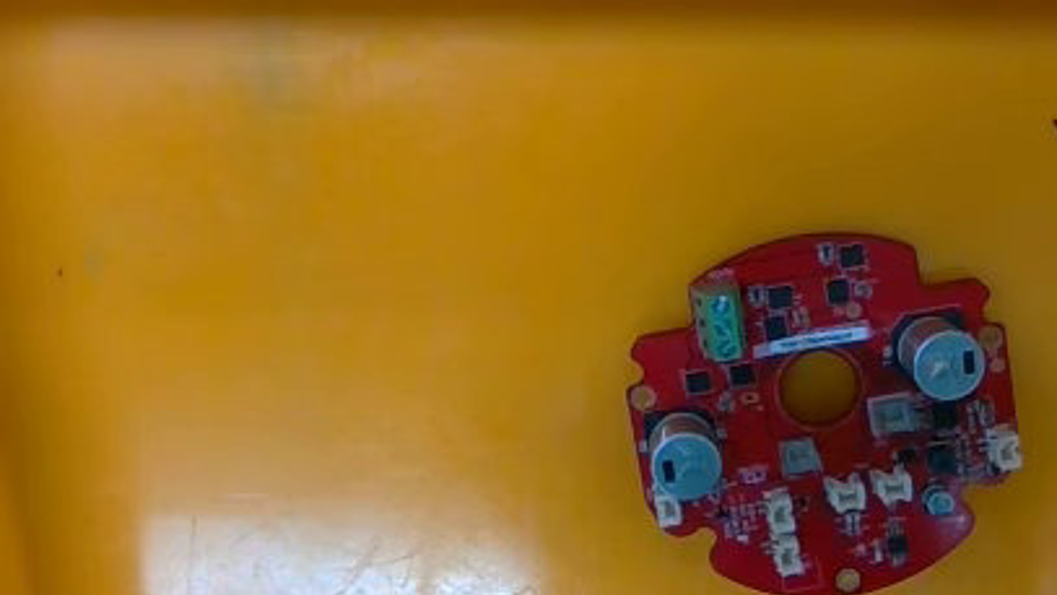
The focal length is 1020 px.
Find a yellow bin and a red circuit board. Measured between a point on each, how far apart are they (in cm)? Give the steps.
Yellow bin: at (364, 27), depth ≈ 22.8 cm
Red circuit board: at (858, 300), depth ≈ 24.2 cm
Difference in the image plane ≈ 12.9 cm
Depth difference = 24.2 - 22.8 = 1.4 cm
Total distance = √(difference in the image plane² + depth difference²) = √(12.9² + 1.4²) = 13.0 cm
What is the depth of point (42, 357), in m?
0.252
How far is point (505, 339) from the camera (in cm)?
24.9
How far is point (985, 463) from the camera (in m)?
0.245
